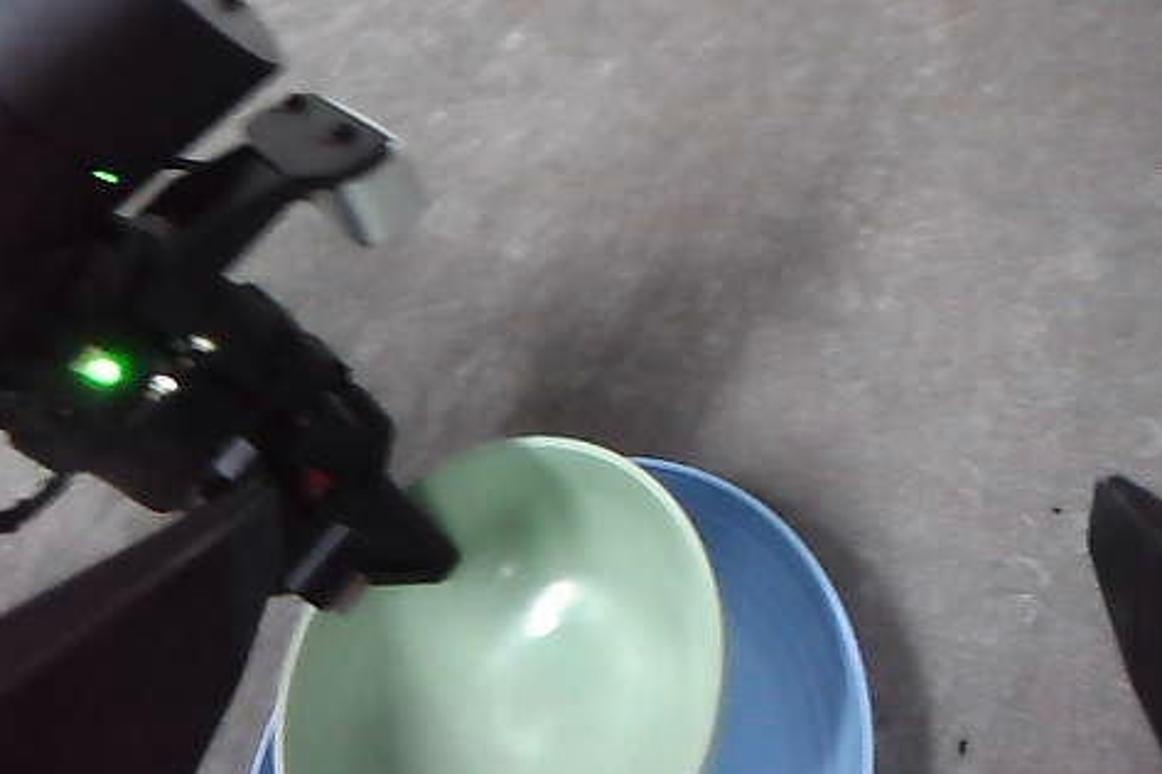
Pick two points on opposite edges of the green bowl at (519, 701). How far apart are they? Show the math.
True span: about 12.4 cm
Edge pixels: (296, 640), (723, 640)
Span in the image = 723 - 296 = 427 px
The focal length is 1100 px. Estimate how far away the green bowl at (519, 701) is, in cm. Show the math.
Depth = focal length * true span / span in the image = 1100 * 12.4 / 427 = 31.9 cm
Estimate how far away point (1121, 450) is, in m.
0.363
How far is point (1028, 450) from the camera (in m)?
0.373
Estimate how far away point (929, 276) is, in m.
0.437
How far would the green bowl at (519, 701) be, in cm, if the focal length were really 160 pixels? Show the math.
Depth = focal length * true span / span in the image = 160 * 12.4 / 427 = 4.6 cm
